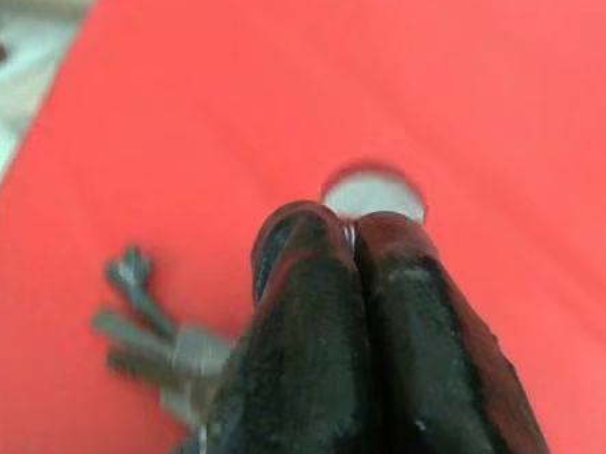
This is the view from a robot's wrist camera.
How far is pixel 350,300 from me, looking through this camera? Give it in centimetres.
6.4cm

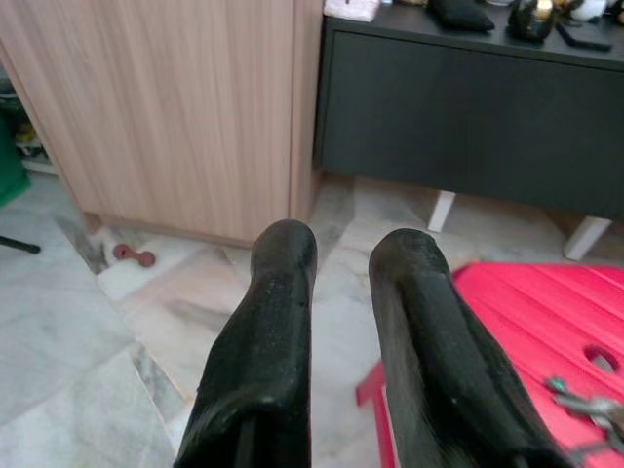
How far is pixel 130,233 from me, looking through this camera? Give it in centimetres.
103.8cm

